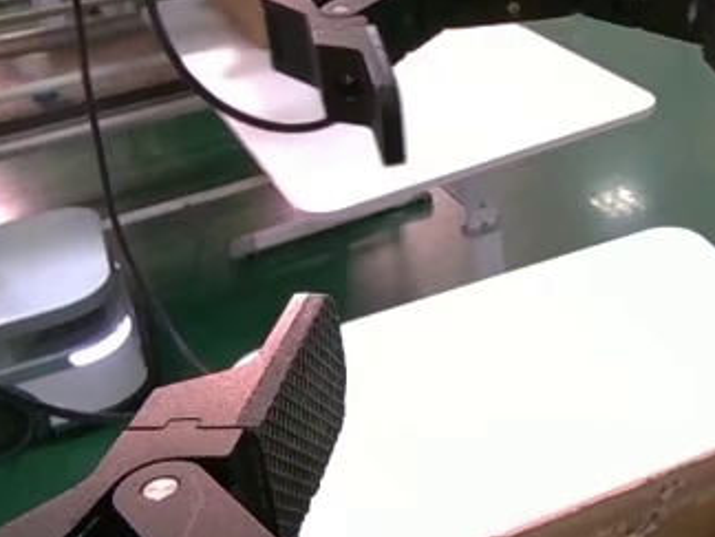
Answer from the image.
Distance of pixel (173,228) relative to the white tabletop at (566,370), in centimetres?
200.9 centimetres.
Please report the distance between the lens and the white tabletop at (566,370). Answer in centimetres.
97.3 centimetres.
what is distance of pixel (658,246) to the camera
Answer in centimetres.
114.2 centimetres.
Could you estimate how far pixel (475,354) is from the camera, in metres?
1.024 metres.
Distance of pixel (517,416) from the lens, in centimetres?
93.2 centimetres.
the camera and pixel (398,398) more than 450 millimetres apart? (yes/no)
Yes.
